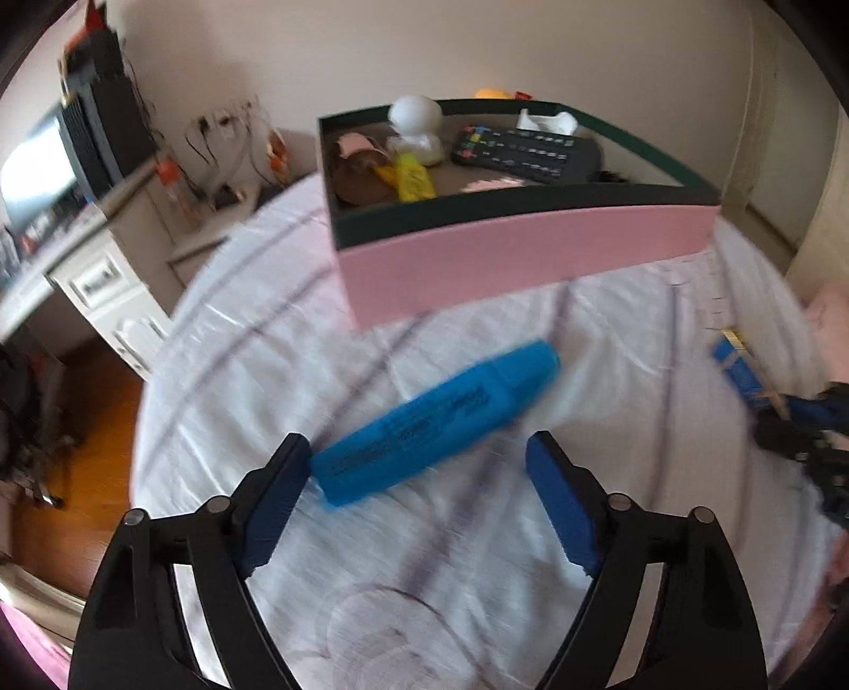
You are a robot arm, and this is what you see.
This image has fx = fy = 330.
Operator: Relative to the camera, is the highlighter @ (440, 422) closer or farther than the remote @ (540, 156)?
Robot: closer
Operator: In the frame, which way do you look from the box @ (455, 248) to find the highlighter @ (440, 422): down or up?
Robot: down
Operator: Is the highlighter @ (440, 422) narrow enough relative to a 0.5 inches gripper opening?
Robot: No
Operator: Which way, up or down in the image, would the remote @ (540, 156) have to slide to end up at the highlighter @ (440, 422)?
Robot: down
